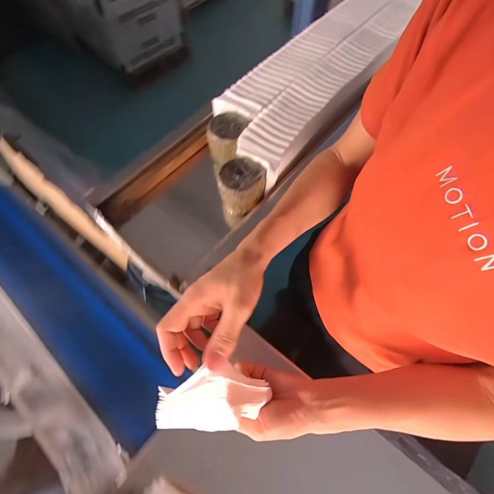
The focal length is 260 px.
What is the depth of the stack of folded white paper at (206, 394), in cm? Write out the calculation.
Endpoints: (158, 397), (271, 397)
True span ≈ 12.7 cm
Span in pixels = 271 − 158 = 113 px
Distance = focal length × true span / span in pixels = 260 × 12.7 / 113 = 29.2 cm
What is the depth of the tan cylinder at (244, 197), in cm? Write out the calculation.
Endpoints: (235, 158), (235, 227)
True span ≈ 13.5 cm
Span in pixels = 227 − 158 = 69 px
Distance = focal length × true span / span in pixels = 260 × 13.5 / 69 = 50.9 cm
